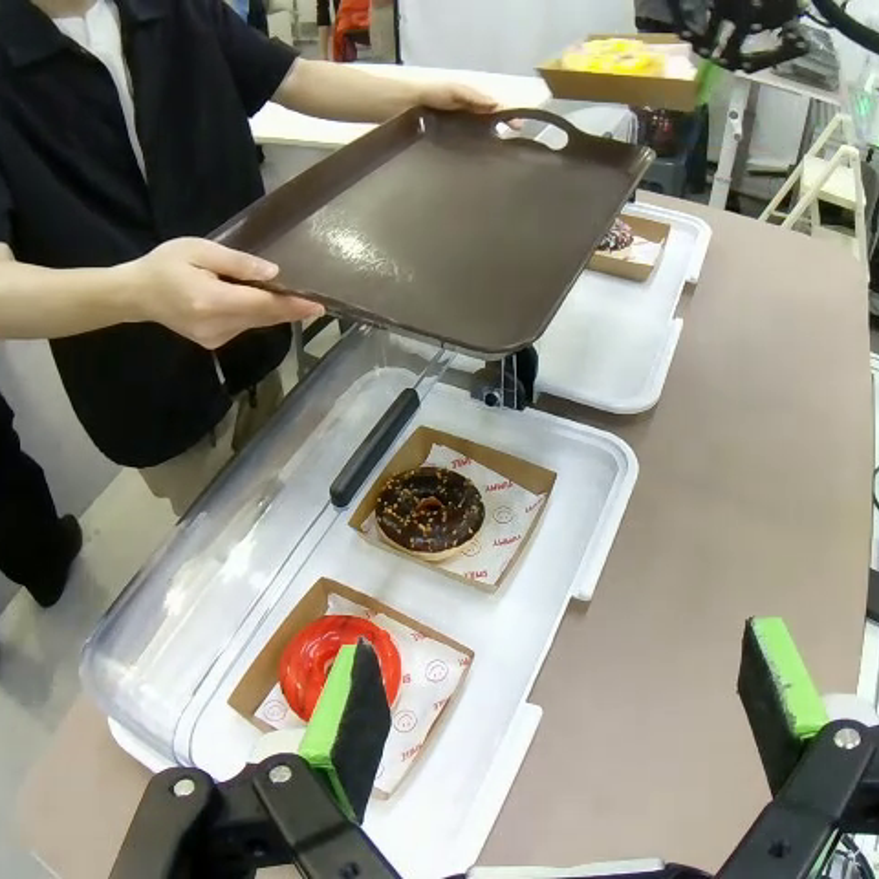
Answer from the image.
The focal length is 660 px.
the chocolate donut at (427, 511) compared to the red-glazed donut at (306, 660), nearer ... red-glazed donut
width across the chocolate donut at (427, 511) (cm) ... 9
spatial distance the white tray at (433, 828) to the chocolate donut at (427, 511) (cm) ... 26
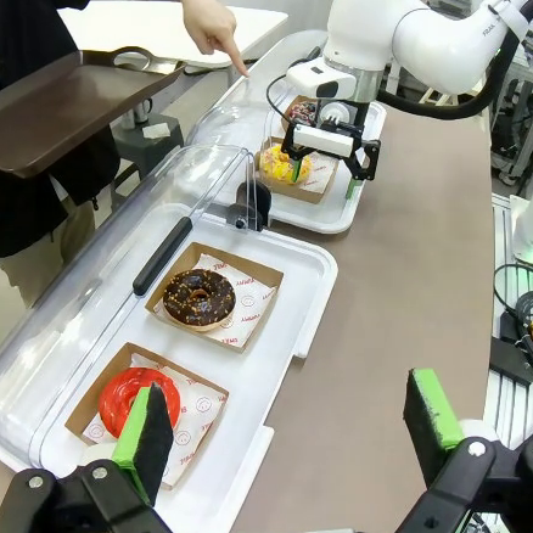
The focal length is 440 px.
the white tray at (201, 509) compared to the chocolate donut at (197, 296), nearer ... white tray
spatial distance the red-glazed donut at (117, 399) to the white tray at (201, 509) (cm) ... 15
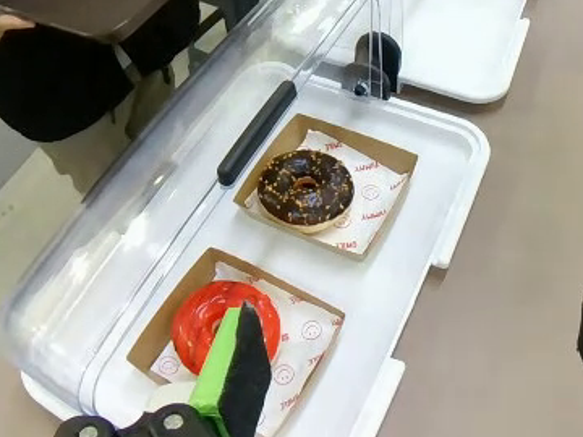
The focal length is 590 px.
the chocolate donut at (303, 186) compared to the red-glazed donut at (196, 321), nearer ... red-glazed donut
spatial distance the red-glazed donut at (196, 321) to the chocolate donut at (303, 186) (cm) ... 17
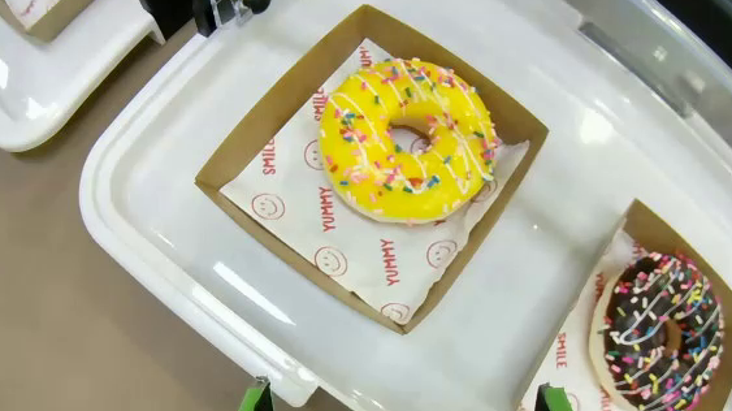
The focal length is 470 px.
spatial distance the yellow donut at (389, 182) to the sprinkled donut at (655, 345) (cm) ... 16
